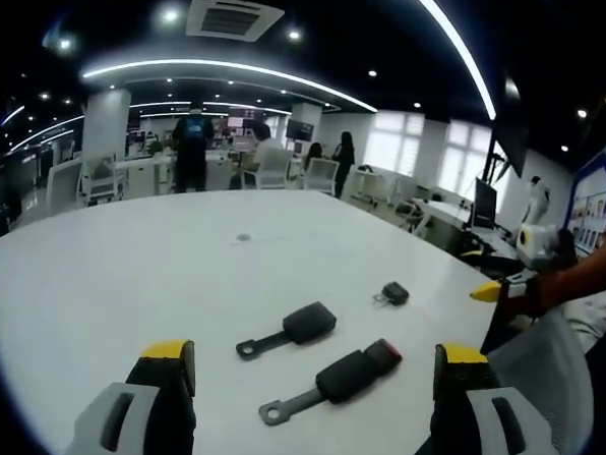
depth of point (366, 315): 367 mm
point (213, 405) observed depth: 168 mm
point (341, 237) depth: 706 mm
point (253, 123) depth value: 3171 mm
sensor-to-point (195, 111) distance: 2153 mm
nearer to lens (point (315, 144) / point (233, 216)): Point (233, 216)
